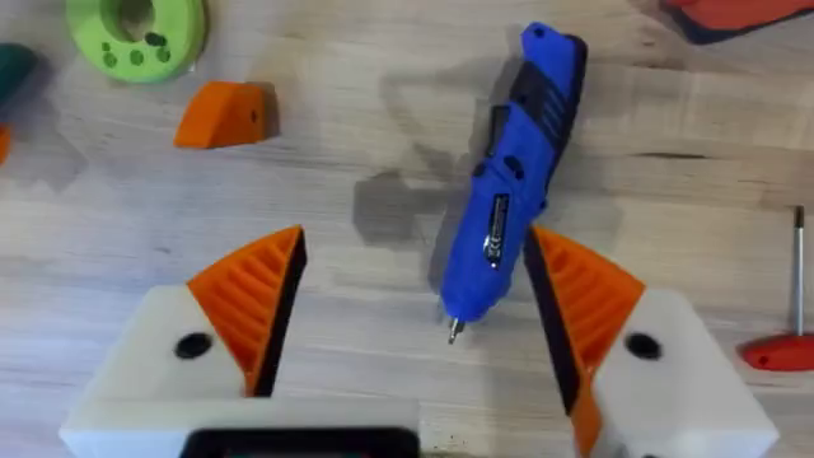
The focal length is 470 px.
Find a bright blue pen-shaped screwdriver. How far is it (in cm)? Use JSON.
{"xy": [509, 191], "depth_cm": 30.2}
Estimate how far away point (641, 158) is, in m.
0.33
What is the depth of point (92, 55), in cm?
31.6
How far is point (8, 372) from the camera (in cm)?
39.8
